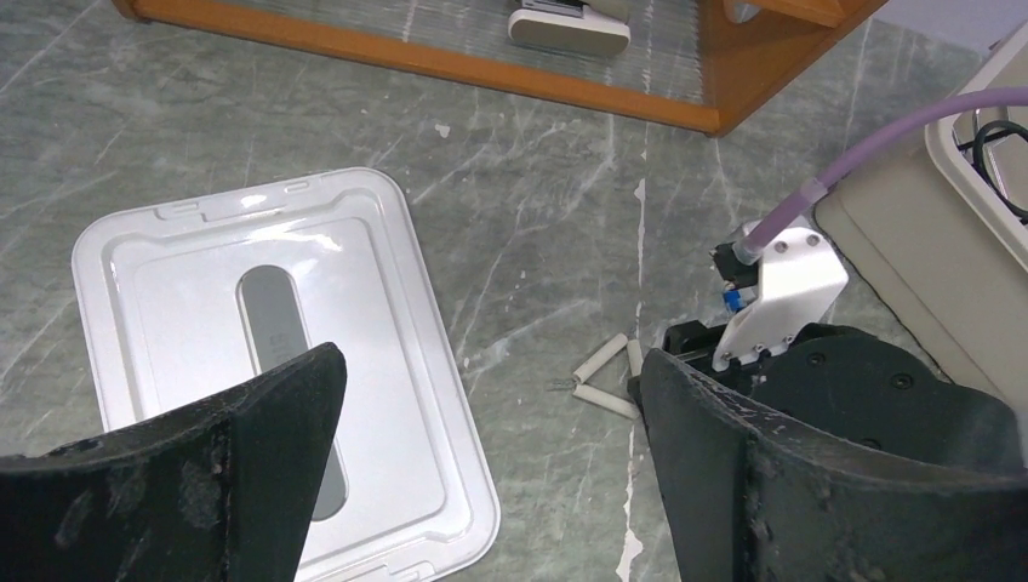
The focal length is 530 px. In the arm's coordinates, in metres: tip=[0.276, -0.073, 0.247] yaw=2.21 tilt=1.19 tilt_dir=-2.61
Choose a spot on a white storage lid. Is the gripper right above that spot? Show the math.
White storage lid: at (240, 275)
Spot straight below the gripper: (417, 409)
Gap right in the image: about -0.124 m
Gap up in the image: about 0.083 m
Image right, in the arm's axes = (cos(yaw), sin(yaw)) = (cos(2.21), sin(2.21)) = (-0.597, 0.803)
Image up, in the arm's axes = (-sin(yaw), cos(yaw)) = (-0.803, -0.597)
Move = gap right * image right + gap up * image up = -0.124 * (-0.597, 0.803) + 0.083 * (-0.803, -0.597) = (0.007, -0.149) m
Goal = tip + move = (0.276, -0.073) + (0.007, -0.149) = (0.283, -0.222) m
Length of the move = sqrt(0.007^2 + (-0.149)^2) = 0.149 m
Lined up (within 0.02 m)? 0.149 >= 0.02, so no
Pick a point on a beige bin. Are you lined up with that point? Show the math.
Beige bin: at (923, 227)
Spot straight below the gripper: (417, 409)
Gap right in the image: about 0.378 m
Gap up in the image: about 0.144 m
Image right, in the arm's axes = (cos(yaw), sin(yaw)) = (cos(2.21), sin(2.21)) = (-0.597, 0.803)
Image up, in the arm's axes = (-sin(yaw), cos(yaw)) = (-0.803, -0.597)
Move = gap right * image right + gap up * image up = 0.378 * (-0.597, 0.803) + 0.144 * (-0.803, -0.597) = (-0.341, 0.218) m
Goal = tip + move = (0.276, -0.073) + (-0.341, 0.218) = (-0.065, 0.145) m
Length of the move = sqrt((-0.341)^2 + 0.218^2) = 0.405 m
Lined up (within 0.02 m)? 0.405 >= 0.02, so no
